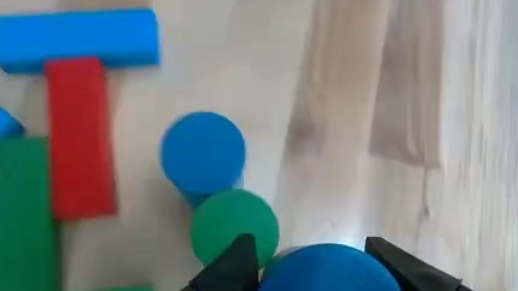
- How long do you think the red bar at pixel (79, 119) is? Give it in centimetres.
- The maximum extent of the red bar at pixel (79, 119) is roughly 7.7 cm.
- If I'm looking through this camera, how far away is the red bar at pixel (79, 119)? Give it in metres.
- Measured from the camera, the red bar at pixel (79, 119) is 0.178 m away.
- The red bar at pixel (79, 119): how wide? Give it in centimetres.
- The red bar at pixel (79, 119) has a width of 2.6 cm.
